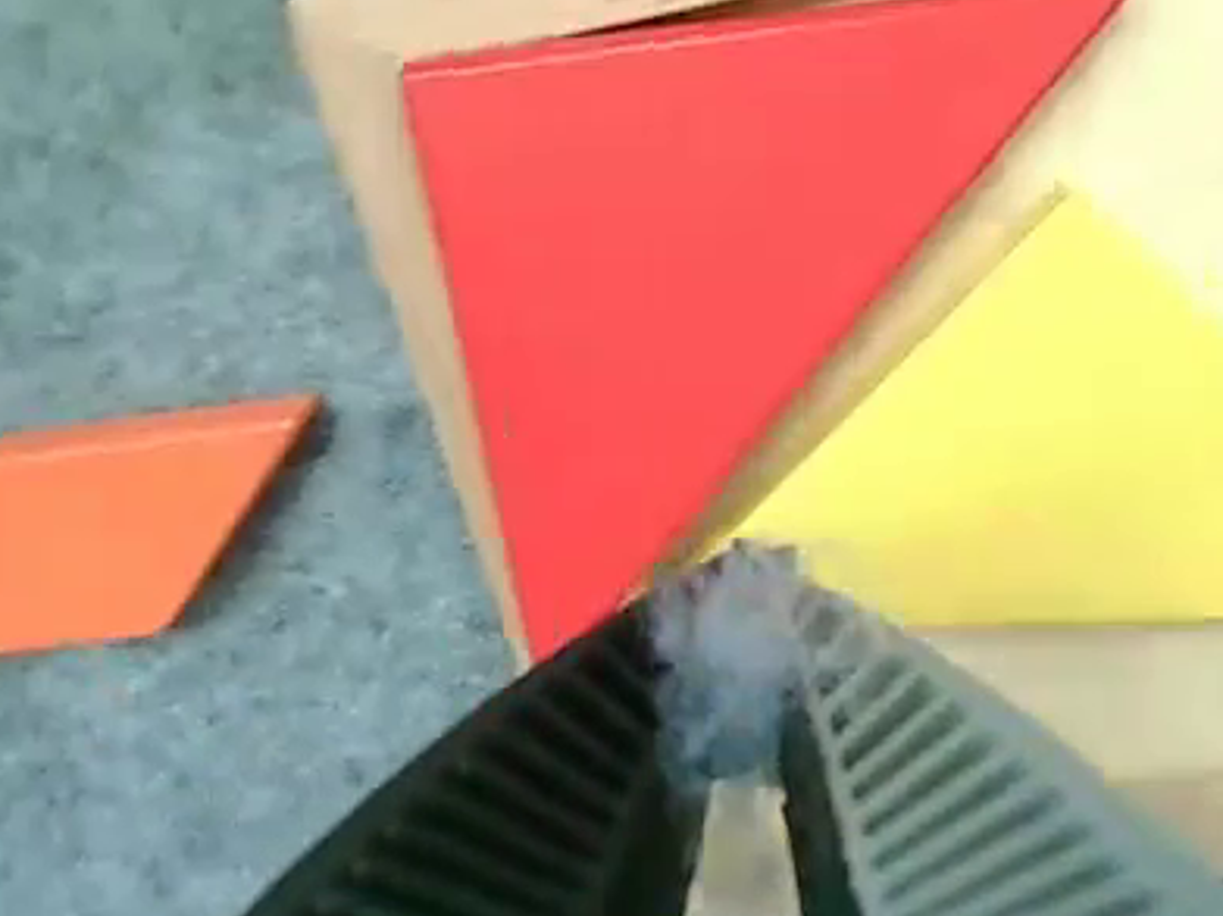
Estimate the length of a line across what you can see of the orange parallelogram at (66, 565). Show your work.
Physical size ≈ 2.6 cm
Edge pixels: (47, 428), (77, 645)
Apparent size = √((77 − 47)² + (645 − 428)²) = 219 px
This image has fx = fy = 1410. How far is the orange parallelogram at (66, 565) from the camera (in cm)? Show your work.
Distance = focal length × physical size ÷ apparent size = 1410 × 2.6 ÷ 219 = 16.7 cm
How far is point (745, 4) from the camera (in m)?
0.141
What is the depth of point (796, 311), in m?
0.148
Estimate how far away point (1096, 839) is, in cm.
9.2
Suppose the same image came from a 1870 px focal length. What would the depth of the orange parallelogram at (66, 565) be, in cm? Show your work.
Distance = focal length × physical size ÷ apparent size = 1870 × 2.6 ÷ 219 = 22.2 cm
